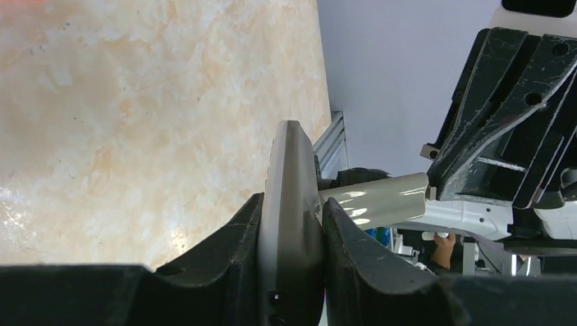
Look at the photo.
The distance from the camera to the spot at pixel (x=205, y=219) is 0.399 m.
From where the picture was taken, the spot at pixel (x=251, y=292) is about 0.090 m away.
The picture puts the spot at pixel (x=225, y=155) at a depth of 0.428 m.
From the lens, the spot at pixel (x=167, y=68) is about 0.339 m away.
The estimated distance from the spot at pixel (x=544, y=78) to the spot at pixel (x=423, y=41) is 0.573 m.
